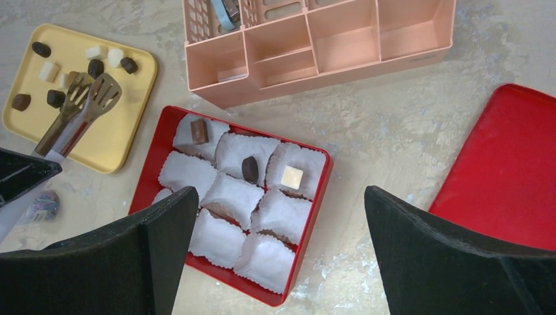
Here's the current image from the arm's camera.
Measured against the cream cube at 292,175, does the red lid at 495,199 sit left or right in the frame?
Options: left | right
right
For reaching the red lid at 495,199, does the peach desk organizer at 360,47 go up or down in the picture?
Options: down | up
down
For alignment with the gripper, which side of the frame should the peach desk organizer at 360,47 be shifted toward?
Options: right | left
left
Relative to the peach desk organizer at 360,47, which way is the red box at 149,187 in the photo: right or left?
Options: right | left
left
